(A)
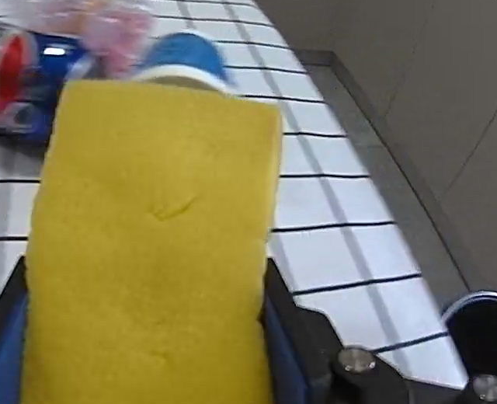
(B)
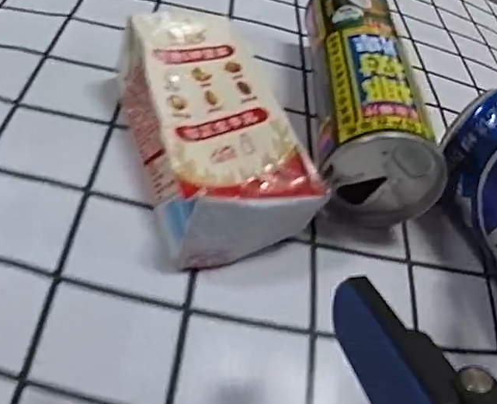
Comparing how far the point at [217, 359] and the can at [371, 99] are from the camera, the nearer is the point at [217, 359].
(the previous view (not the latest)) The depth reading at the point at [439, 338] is 23.6 centimetres.
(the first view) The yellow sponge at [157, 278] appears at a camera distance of 9.8 centimetres.
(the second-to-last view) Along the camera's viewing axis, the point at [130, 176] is 10.6 centimetres out.
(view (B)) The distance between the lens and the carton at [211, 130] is 17.6 centimetres.
